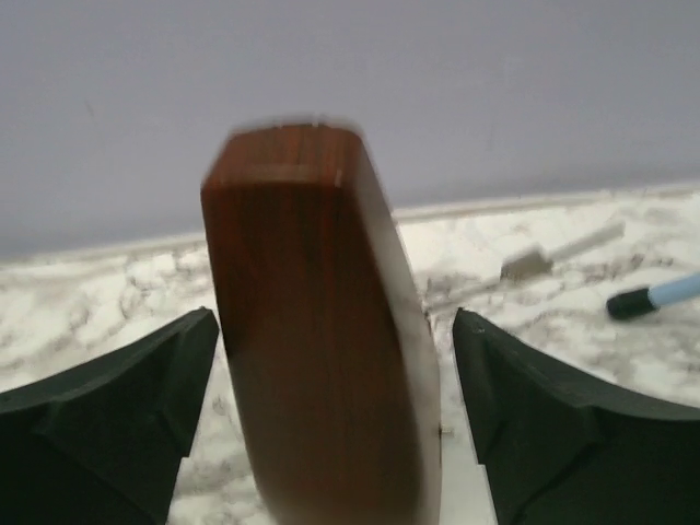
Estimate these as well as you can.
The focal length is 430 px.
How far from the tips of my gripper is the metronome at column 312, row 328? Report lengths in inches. 1.2 inches.
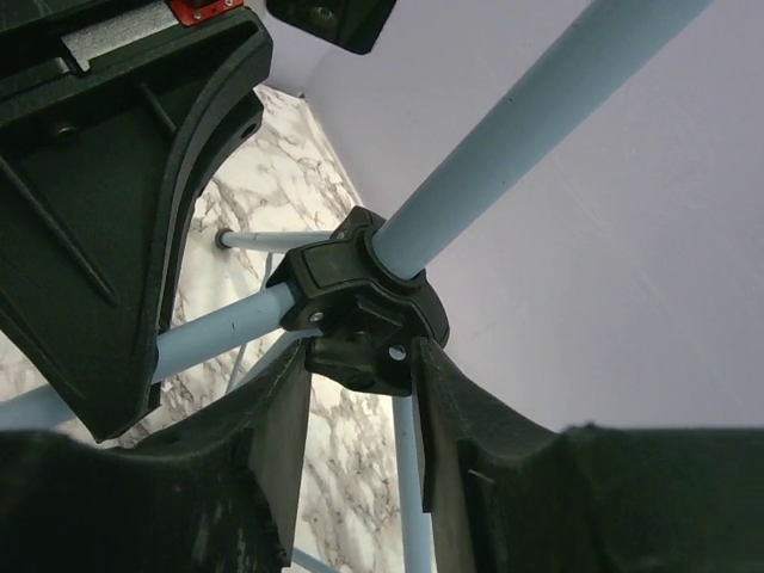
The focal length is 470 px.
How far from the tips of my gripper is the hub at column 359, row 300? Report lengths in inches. 0.7 inches.
